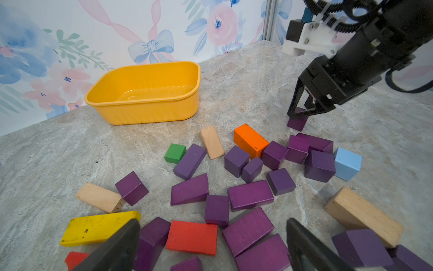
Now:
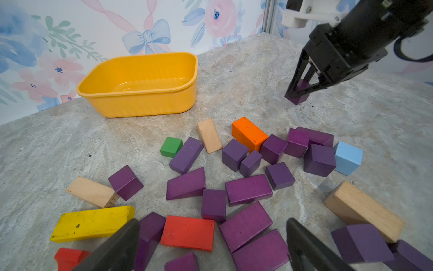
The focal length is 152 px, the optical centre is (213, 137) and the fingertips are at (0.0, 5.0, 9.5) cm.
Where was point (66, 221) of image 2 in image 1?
[75, 226]
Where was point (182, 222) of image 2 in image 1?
[186, 227]
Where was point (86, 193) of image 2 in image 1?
[94, 198]
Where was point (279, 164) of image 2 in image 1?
[280, 170]
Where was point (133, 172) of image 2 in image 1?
[139, 178]
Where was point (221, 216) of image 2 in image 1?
[224, 221]
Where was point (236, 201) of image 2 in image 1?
[239, 206]
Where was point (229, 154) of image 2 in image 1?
[231, 160]
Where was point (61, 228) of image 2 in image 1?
[70, 232]
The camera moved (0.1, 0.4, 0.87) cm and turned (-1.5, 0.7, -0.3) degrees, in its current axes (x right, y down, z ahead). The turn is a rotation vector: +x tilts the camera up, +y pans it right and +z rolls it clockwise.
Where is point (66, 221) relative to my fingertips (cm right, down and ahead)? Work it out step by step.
In image 1: (75, 226)
Lens distortion: small
With the camera's turn undone = (75, 226) rotated by (1.5, -0.7, 0.3) degrees = (73, 221)
Parallax in x = 73 − 66 = 7 px, too small to triangulate
Estimated depth ≈ 19.2 cm
Right of the camera ≈ -18.7 cm
Down from the camera ≈ 9.9 cm
From the fingertips = (right, down, depth) − fingertips = (-18.7, 9.9, 19.2) − (0.0, 5.0, 9.5) = (-18.7, 4.9, 9.7) cm
Between the fingers? no
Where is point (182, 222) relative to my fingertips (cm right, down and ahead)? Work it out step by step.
In image 1: (186, 227)
Lens distortion: small
With the camera's turn undone = (186, 227) rotated by (1.5, -0.7, 0.3) degrees = (184, 222)
Parallax in x = 184 − 182 = 2 px, too small to triangulate
Estimated depth ≈ 18.3 cm
Right of the camera ≈ -3.8 cm
Down from the camera ≈ 9.6 cm
From the fingertips = (right, down, depth) − fingertips = (-3.8, 9.6, 18.3) − (0.0, 5.0, 9.5) = (-3.8, 4.6, 8.8) cm
Between the fingers? no
